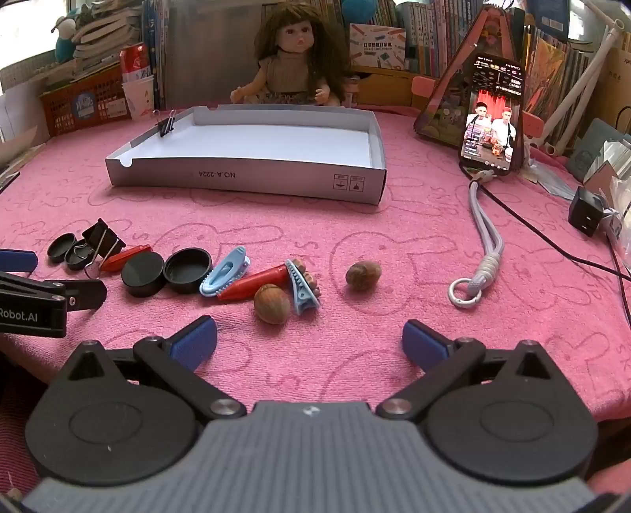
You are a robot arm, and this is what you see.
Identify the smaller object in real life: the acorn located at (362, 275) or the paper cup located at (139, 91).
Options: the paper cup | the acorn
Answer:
the acorn
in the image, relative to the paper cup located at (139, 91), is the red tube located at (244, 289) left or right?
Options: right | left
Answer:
right
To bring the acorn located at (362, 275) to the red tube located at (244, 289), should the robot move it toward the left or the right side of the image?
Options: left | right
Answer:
left
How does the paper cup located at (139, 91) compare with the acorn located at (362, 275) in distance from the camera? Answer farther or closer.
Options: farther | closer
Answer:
farther
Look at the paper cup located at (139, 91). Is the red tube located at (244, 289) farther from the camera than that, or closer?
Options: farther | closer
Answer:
closer
